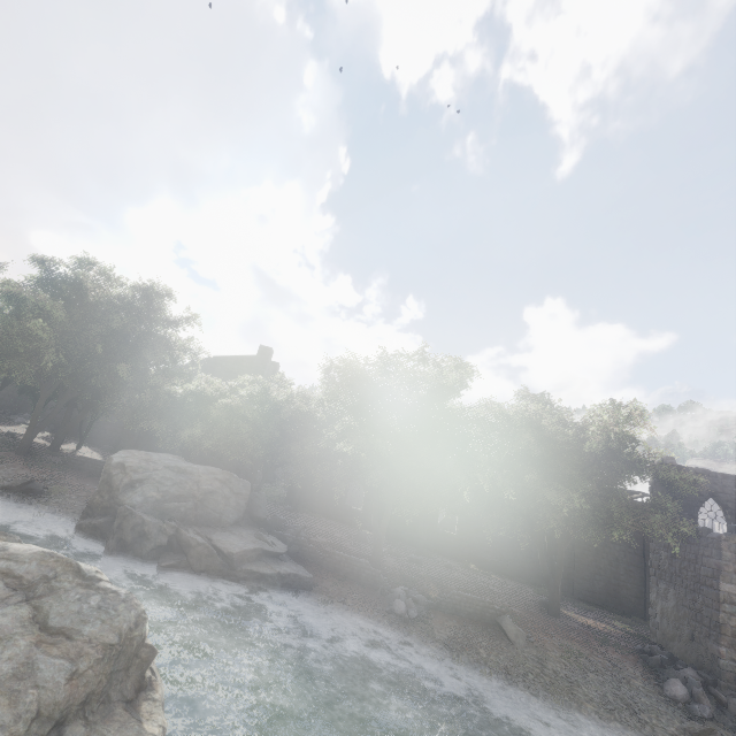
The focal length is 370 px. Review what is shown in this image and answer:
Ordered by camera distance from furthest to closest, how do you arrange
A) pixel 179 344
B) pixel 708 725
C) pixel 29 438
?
pixel 179 344, pixel 29 438, pixel 708 725

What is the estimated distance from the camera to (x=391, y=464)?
19.2m

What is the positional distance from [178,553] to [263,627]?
169 inches

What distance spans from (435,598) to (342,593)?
4.68 m

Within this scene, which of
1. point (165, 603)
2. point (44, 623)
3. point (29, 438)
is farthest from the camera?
point (29, 438)

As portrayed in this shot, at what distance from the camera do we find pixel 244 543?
15.7m

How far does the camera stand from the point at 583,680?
1412 centimetres

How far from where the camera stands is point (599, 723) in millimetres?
12023

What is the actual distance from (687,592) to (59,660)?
80.5 feet

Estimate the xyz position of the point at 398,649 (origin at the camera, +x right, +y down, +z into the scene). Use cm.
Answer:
(111, 1021, 1337)

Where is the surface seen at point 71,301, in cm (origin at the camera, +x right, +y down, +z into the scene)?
(-1714, -383, 2130)

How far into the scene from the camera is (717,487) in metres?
21.7

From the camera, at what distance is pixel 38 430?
20922 mm

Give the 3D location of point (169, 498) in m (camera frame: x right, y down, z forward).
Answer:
(-8.57, 5.64, 15.91)

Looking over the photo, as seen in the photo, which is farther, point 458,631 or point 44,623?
point 458,631

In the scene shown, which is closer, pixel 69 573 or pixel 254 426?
pixel 69 573

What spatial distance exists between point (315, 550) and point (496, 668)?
29.1 ft

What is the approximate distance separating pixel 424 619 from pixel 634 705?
779 centimetres

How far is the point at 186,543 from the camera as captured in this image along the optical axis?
1393cm

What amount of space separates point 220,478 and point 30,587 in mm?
11551

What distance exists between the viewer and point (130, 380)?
22016 mm

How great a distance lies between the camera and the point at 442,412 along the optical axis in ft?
60.5

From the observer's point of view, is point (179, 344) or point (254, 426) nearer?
point (254, 426)
